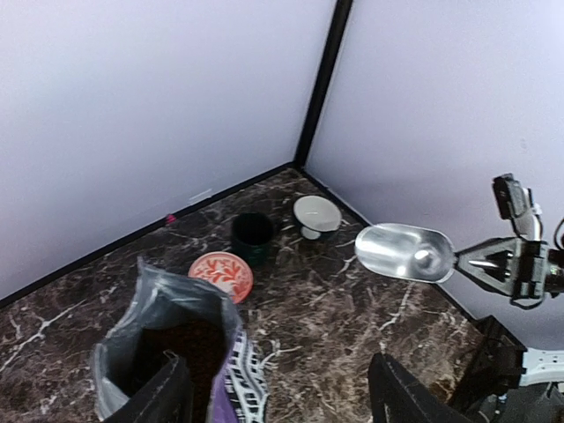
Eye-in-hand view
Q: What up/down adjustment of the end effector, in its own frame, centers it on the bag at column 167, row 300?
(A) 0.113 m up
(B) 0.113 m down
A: B
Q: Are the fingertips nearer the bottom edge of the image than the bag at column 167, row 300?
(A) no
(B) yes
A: B
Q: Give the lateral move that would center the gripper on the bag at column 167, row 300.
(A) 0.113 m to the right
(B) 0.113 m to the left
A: B
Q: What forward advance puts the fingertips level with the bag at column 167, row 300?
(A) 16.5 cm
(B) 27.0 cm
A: A
